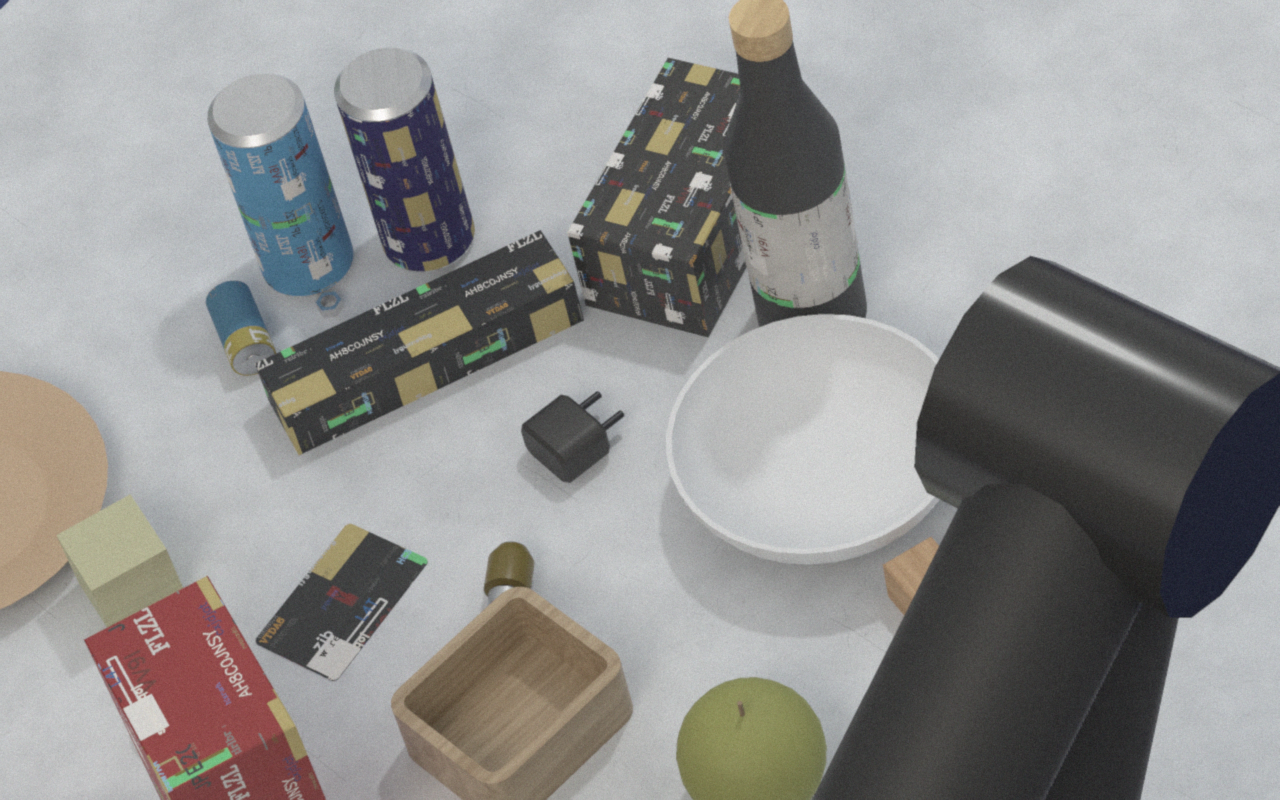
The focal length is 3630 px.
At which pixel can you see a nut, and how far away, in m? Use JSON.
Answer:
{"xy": [329, 299], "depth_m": 2.021}

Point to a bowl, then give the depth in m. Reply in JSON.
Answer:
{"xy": [804, 439], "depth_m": 1.909}

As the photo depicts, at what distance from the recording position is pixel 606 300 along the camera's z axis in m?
1.980

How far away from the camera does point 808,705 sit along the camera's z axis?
5.756ft

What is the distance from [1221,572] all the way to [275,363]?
729 millimetres

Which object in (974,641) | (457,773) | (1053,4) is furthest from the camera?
(1053,4)

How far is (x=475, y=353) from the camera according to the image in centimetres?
196.5

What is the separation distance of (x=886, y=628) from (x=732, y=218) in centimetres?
25.6

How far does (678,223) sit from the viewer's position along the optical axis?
1.935 meters

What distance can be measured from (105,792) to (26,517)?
186mm

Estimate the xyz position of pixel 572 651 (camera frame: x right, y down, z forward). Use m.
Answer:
(-0.034, 0.126, 1.826)

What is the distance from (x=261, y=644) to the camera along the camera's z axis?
188.5 centimetres

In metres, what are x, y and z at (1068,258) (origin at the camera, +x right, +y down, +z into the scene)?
(0.232, -0.076, 1.963)

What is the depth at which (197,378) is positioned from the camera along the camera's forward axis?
2.004 m

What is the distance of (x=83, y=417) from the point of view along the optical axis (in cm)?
197.6

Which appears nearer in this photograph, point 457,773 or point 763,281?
point 457,773

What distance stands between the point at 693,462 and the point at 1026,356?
0.571 m

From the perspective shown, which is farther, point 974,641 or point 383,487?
point 383,487

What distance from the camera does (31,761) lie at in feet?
6.110
